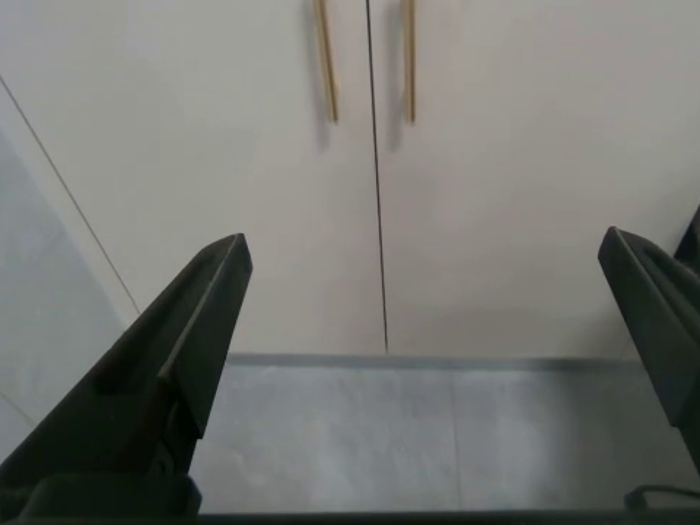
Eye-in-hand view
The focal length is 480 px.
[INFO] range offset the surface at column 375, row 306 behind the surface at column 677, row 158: 216mm
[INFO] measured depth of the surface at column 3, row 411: 582mm
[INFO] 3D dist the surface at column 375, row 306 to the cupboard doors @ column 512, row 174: 291mm
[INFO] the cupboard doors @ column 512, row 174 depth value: 538mm
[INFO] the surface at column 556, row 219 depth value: 575mm
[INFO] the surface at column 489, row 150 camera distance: 521mm
